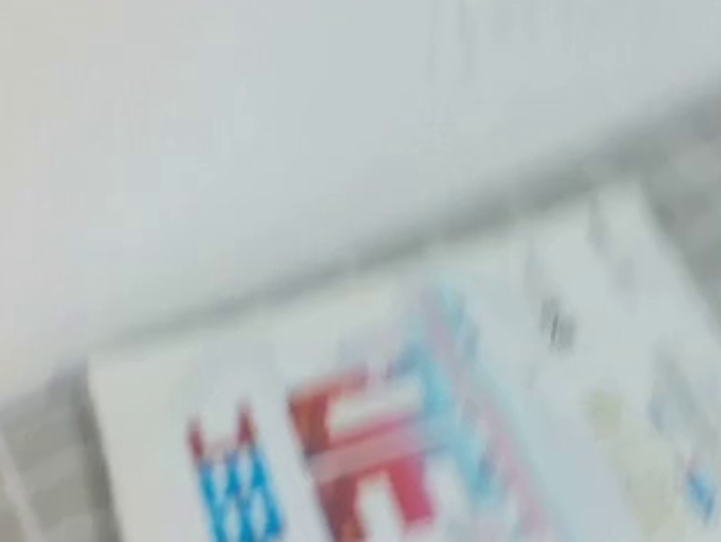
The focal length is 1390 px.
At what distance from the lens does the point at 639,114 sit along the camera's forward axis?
766 millimetres

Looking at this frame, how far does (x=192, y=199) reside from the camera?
66.9cm

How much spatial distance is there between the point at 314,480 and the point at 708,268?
8.88 inches

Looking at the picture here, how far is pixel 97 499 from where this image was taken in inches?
25.46

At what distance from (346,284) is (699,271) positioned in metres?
0.176

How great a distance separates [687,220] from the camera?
71.4 cm

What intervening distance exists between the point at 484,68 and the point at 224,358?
19.3 centimetres

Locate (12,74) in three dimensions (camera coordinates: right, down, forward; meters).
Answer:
(-0.143, -0.080, 0.589)

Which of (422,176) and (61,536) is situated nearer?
(61,536)

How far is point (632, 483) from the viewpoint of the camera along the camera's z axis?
0.595 metres

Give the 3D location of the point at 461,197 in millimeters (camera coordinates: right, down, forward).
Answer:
(54, -39, 744)

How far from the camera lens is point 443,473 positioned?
0.614 meters

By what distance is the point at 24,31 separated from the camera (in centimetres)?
57.9

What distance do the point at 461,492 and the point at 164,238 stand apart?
192 millimetres

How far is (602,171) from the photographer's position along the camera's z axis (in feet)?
2.461

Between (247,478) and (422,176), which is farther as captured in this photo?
(422,176)

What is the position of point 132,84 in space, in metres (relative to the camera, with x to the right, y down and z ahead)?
(-0.099, -0.081, 0.617)

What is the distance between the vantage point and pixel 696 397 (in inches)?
24.54

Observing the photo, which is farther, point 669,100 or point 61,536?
point 669,100

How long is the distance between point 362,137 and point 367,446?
15.7 cm

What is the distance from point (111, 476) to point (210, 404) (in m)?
0.057
